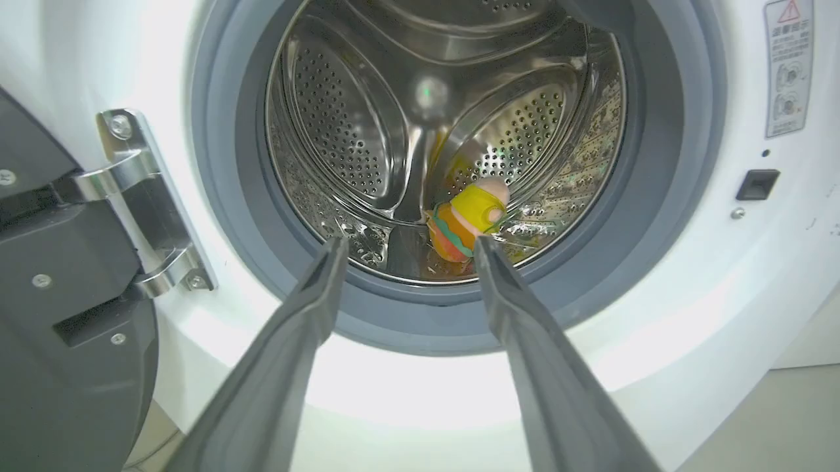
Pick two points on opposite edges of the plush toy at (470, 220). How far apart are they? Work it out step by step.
True span ≈ 15.2 cm
Endpoints: (432, 245), (509, 196)
Apparent span = √((509 - 432)² + (245 - 196)²) = 91 px
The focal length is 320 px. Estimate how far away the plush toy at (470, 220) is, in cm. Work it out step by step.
Distance = focal length · true span / apparent span = 320 · 15.2 / 91 = 53.5 cm
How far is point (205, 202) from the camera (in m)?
0.225
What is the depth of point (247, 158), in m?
0.222
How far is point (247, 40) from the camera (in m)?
0.170
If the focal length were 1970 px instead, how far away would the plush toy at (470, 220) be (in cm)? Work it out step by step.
Distance = focal length · true span / apparent span = 1970 · 15.2 / 91 = 329.1 cm
